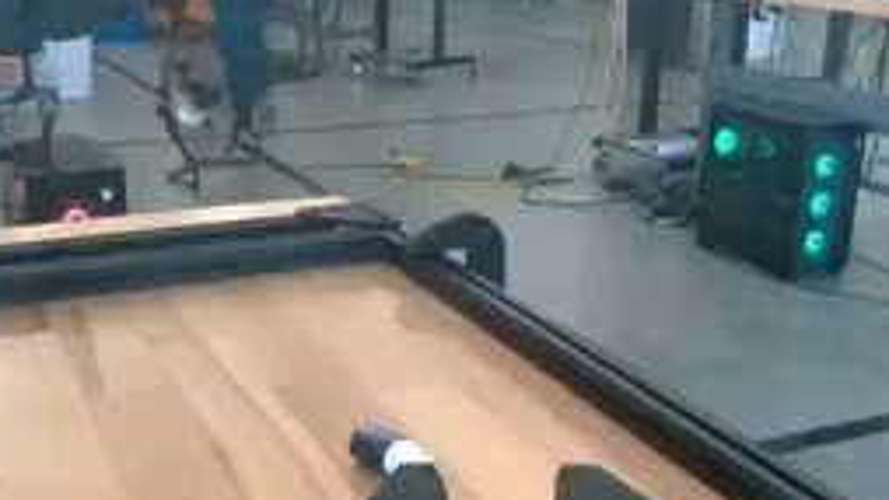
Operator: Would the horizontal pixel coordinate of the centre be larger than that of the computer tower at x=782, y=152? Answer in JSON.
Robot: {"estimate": "no"}
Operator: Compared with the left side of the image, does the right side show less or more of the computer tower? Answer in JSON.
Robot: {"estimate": "more"}
